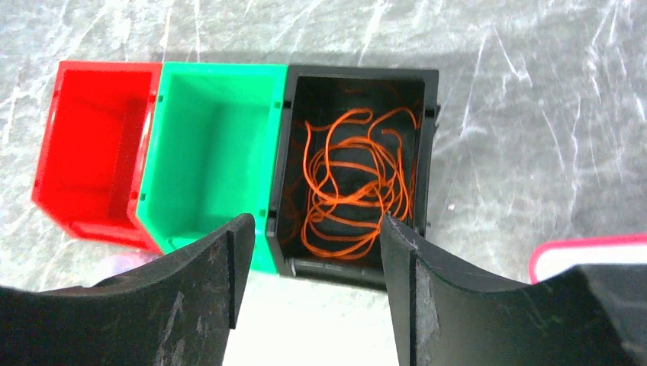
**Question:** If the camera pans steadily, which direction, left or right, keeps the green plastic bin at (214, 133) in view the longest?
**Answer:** Left.

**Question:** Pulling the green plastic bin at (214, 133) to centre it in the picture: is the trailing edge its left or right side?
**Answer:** Left.

